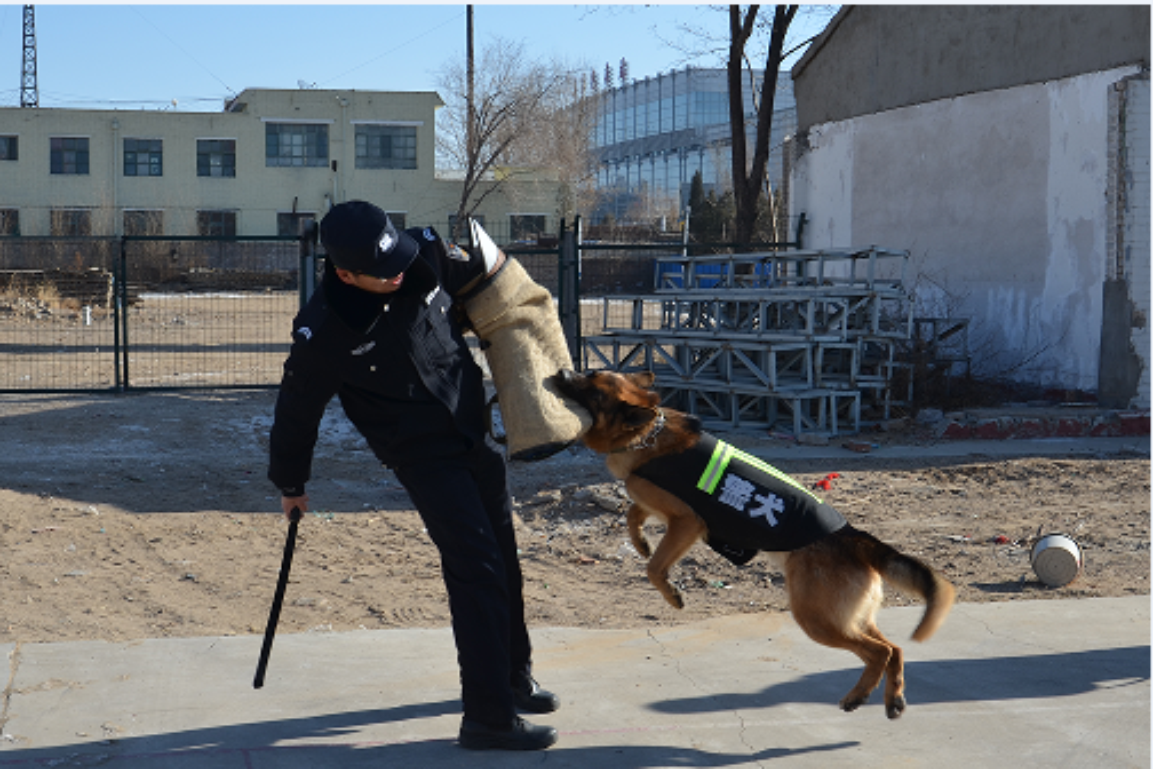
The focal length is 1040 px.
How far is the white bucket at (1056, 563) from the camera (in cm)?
571.1
